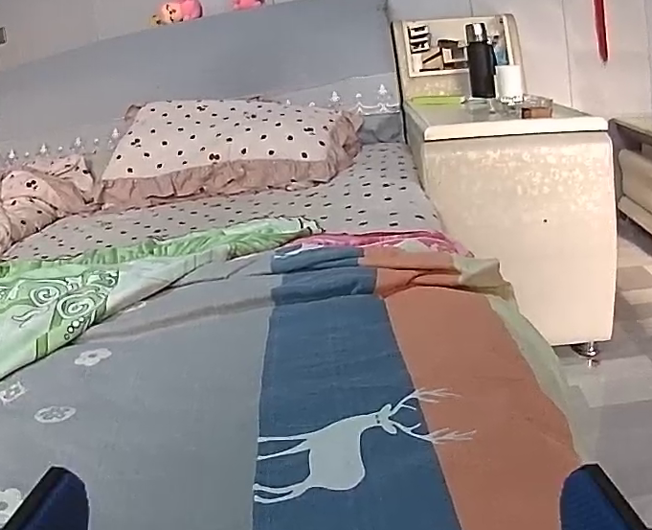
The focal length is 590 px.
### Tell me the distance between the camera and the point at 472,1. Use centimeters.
About 217cm

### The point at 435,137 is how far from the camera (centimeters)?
About 128cm

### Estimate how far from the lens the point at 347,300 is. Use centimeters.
About 66cm

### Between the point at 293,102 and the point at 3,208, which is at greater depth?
The point at 293,102

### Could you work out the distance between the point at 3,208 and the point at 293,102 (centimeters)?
About 102cm

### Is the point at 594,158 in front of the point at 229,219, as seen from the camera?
Yep

